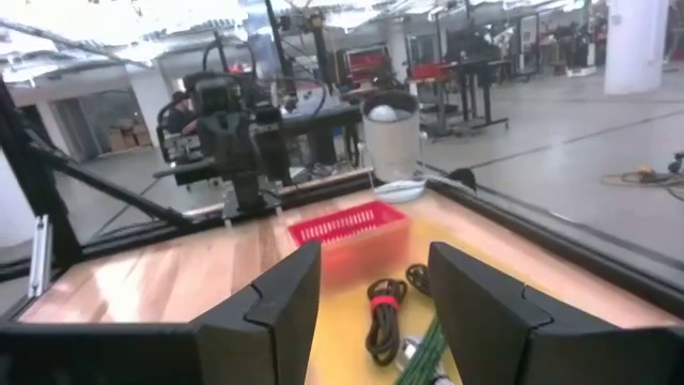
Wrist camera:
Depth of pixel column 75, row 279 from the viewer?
Depth: 0.61 m.
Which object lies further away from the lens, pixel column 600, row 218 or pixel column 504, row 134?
Farther: pixel column 504, row 134
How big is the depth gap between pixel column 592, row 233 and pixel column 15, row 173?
Around 1.47 m, I think.
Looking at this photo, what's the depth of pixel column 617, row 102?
Approximately 4.02 m.
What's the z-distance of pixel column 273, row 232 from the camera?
Looks like 0.65 m.
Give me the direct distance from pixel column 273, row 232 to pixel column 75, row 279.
Estimated: 0.35 m.
